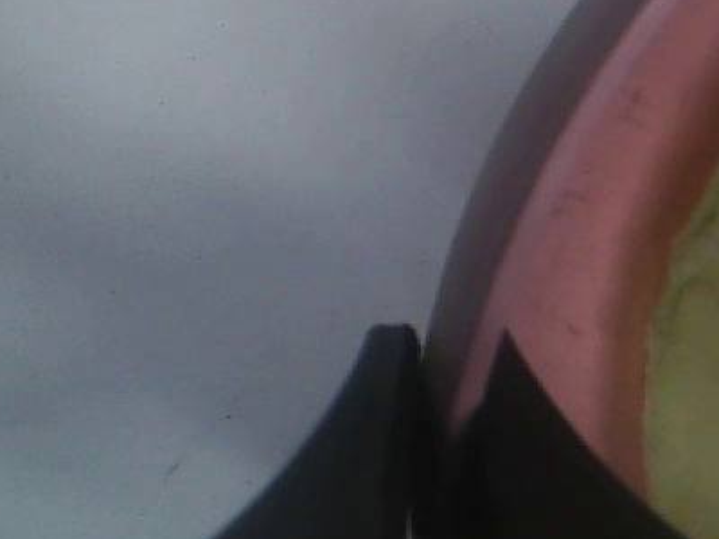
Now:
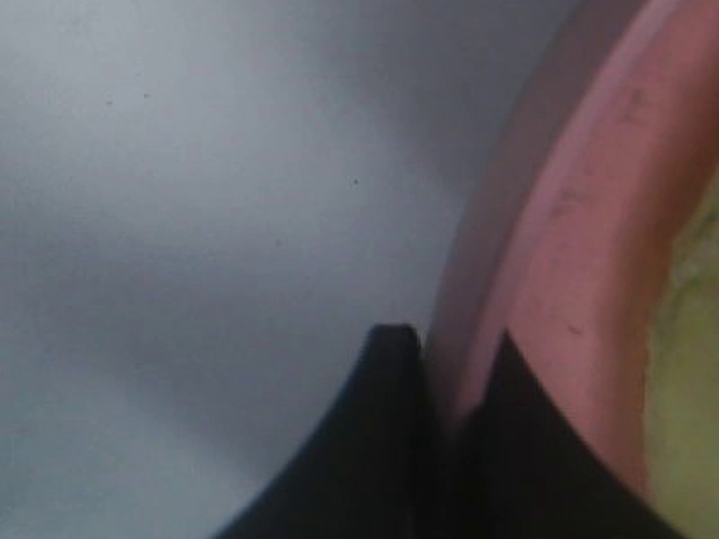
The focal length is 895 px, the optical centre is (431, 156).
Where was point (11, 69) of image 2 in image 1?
out of view
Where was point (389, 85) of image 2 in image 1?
out of view
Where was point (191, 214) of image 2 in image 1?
hidden
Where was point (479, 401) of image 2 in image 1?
on the gripper
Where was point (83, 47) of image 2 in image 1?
out of view
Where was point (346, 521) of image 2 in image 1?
on the gripper
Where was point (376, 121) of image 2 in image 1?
out of view
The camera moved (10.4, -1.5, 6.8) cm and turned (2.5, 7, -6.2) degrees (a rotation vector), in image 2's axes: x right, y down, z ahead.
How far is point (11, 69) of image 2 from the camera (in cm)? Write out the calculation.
Match in image 1: out of view, so can't triangulate
Depth by eye: about 21.6 cm
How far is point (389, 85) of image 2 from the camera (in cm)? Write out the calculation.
Match in image 1: out of view, so can't triangulate
Depth by eye: about 26.1 cm
